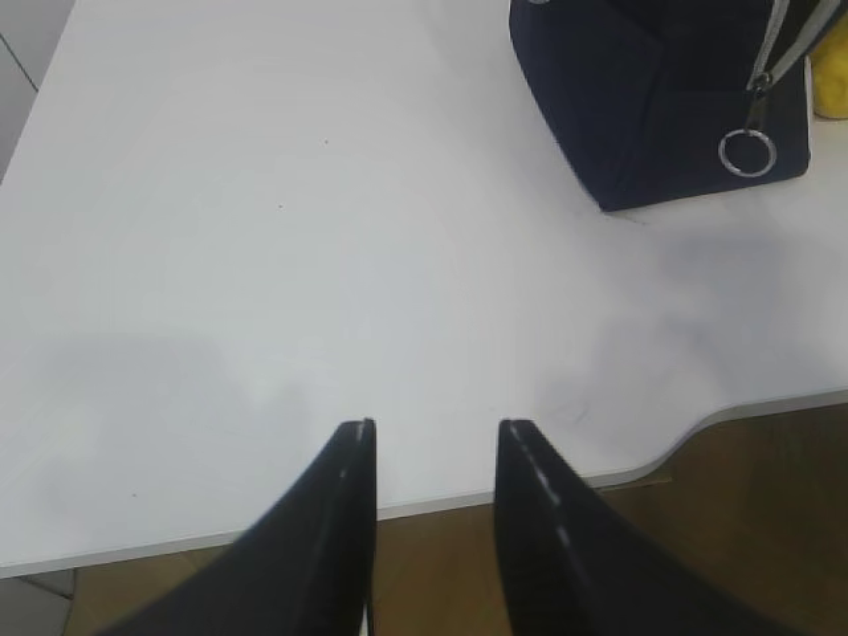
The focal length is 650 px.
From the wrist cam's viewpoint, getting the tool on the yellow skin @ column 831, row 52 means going up.
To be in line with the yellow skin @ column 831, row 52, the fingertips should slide 241 mm right.
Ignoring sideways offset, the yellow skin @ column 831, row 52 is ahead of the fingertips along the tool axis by 325 mm.
